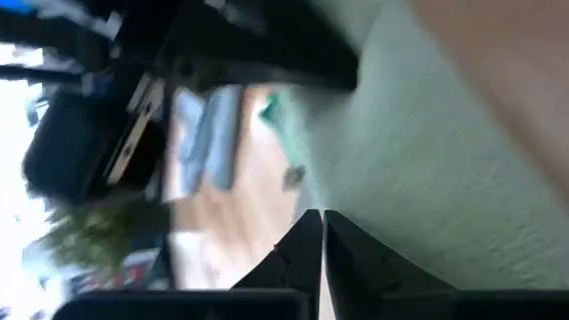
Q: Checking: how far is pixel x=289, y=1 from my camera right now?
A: 13.9 cm
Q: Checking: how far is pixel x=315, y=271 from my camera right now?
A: 6.5 cm
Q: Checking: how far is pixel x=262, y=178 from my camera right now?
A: 26.0 cm
